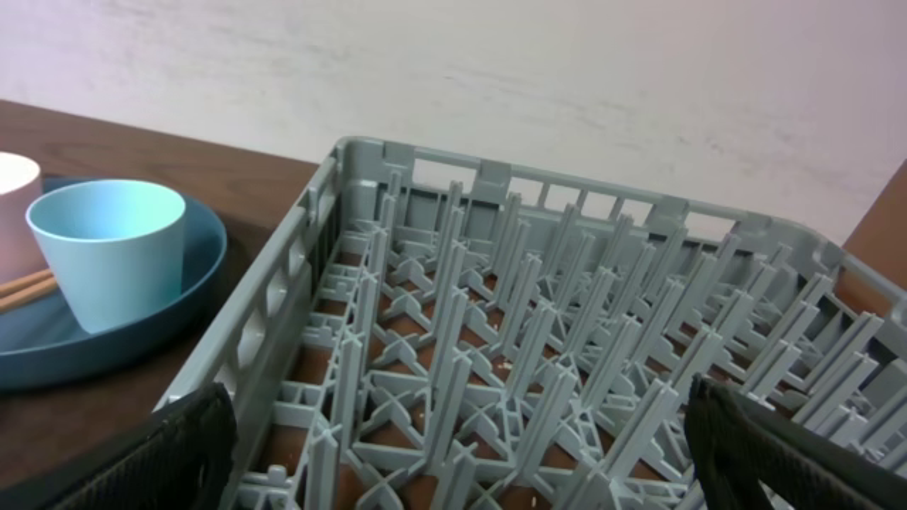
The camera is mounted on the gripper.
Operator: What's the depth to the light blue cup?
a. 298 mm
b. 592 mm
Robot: a. 298 mm
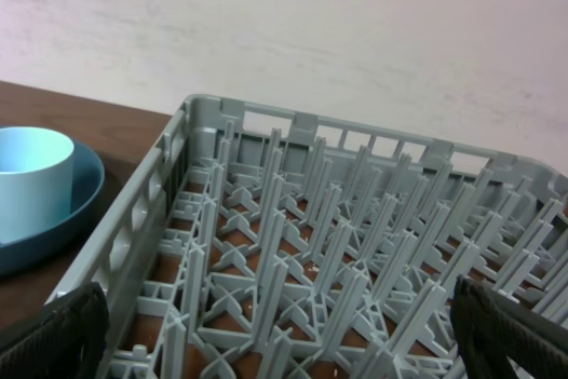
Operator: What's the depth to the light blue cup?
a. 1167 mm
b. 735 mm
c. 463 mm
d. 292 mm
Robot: d. 292 mm
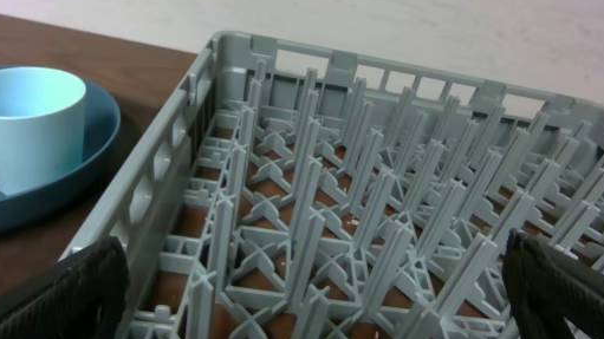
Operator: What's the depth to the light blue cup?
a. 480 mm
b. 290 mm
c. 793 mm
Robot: b. 290 mm
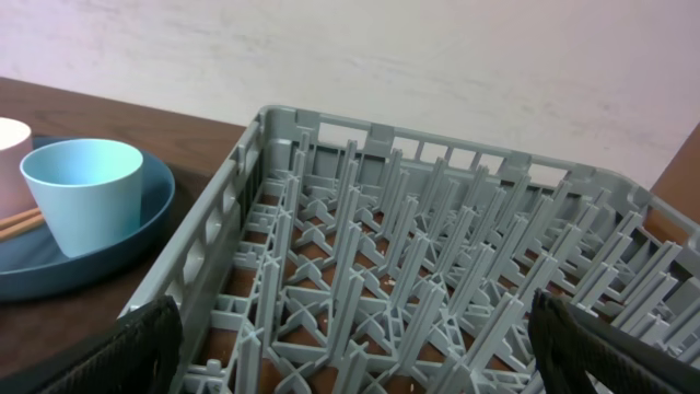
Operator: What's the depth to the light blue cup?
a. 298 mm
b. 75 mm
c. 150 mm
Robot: a. 298 mm
